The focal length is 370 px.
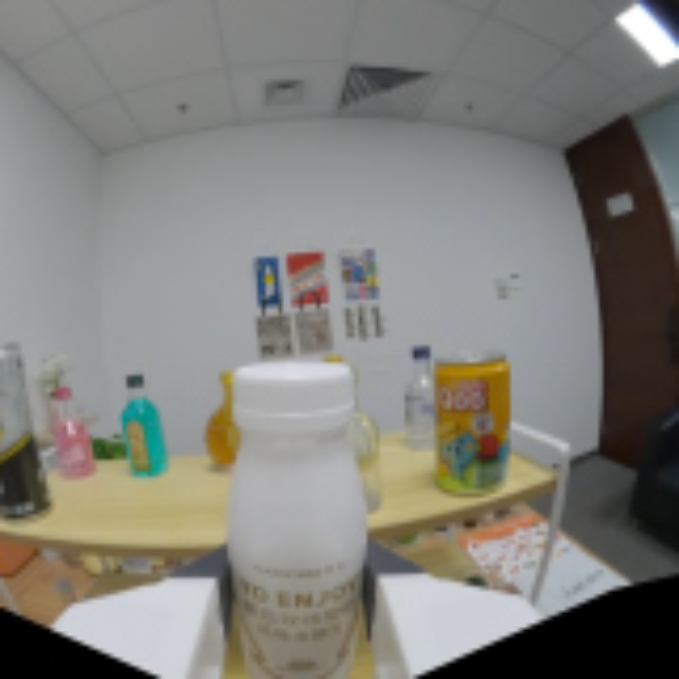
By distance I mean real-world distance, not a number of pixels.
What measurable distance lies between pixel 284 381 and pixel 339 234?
2106mm

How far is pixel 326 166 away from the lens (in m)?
2.10

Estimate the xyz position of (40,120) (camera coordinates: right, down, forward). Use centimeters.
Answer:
(-136.8, -112.7, 105.9)

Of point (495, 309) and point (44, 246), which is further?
point (495, 309)

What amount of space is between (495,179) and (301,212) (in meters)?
1.43

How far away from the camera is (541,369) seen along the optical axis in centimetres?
232.3

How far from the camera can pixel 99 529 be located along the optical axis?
19.3cm

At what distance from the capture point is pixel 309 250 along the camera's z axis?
2068 millimetres

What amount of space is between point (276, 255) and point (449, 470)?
6.362ft

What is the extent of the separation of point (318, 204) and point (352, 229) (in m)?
0.25

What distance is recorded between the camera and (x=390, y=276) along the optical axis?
2.14 m

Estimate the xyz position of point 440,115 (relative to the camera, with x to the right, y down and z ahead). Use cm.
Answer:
(75.1, -154.2, 213.0)

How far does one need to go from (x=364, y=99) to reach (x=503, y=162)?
1.14 meters

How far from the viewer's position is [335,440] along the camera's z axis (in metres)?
0.09

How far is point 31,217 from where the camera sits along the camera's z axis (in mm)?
1135

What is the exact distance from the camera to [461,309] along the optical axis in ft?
7.26

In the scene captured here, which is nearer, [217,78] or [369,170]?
[217,78]

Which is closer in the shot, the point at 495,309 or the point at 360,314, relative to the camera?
the point at 360,314

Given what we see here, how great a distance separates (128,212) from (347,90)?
151.8 centimetres

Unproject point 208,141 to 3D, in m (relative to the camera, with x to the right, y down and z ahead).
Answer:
(-0.776, -1.280, 1.988)

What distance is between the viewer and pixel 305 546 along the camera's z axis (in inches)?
3.37

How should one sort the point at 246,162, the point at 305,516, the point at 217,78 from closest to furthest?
the point at 305,516, the point at 217,78, the point at 246,162

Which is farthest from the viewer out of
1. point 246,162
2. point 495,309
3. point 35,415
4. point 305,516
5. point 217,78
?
point 495,309
